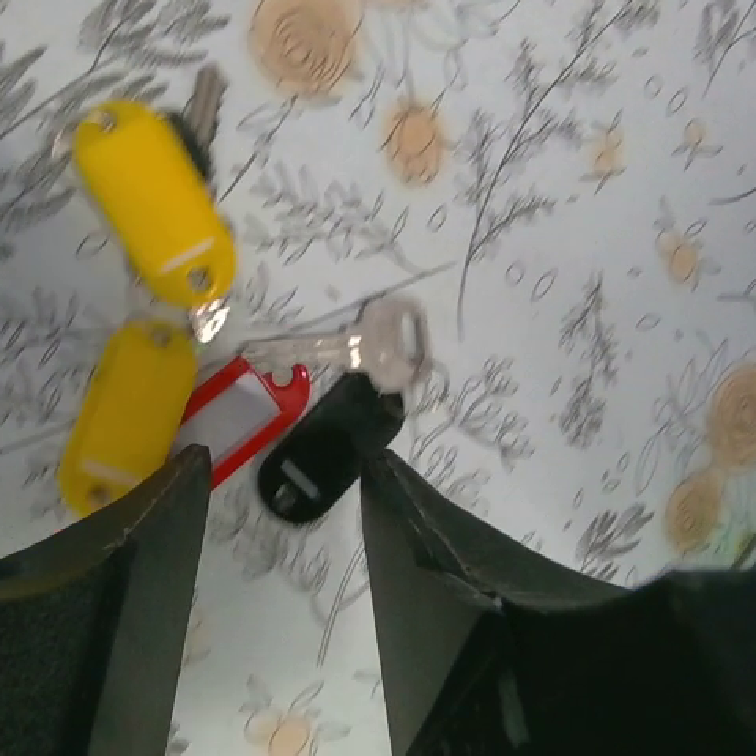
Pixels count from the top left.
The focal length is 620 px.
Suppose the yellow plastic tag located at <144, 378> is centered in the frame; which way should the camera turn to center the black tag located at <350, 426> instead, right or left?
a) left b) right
b
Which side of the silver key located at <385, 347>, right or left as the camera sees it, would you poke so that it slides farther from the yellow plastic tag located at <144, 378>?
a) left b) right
a
